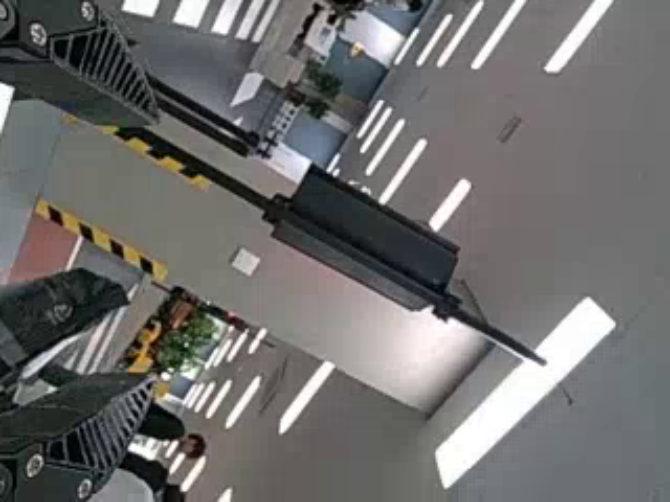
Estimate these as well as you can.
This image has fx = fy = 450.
Query: Check if pixel (467,113) is closer to camera than pixel (599,141).
Result: nope
Query: Is pixel (507,471) nearer to the camera than pixel (392,346), or the other way round?
Result: pixel (507,471)
Query: Estimate depth: pixel (367,444). [feet]
Result: roughly 11.5 ft
